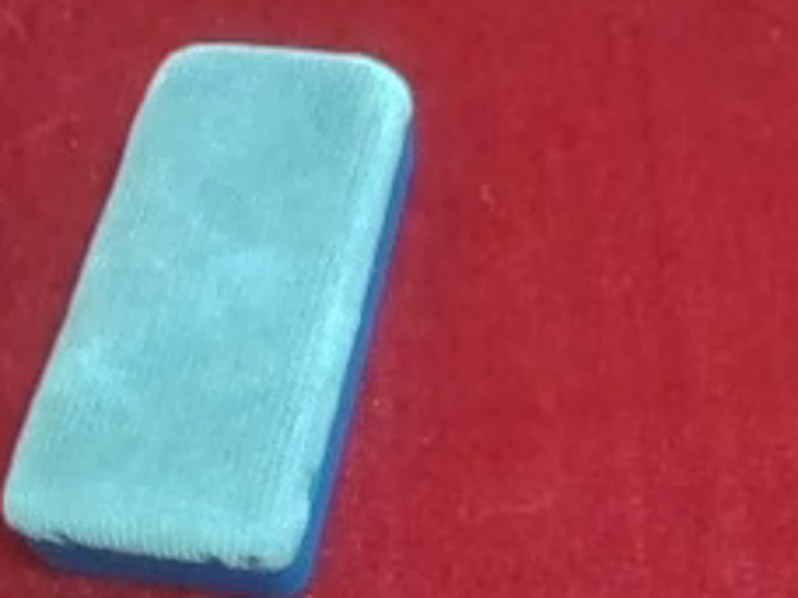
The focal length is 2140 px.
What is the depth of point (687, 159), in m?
0.444
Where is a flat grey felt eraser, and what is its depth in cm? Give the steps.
Position in the image: (211, 312)
Endpoints: (79, 276), (367, 351)
Apparent size = sqrt((367 - 79)^2 + (351 - 276)^2) = 298 px
True size ≈ 5.6 cm
Distance = focal length * true size / apparent size = 2140 * 5.6 / 298 = 40.2 cm
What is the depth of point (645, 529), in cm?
39.8
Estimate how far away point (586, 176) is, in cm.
44.4
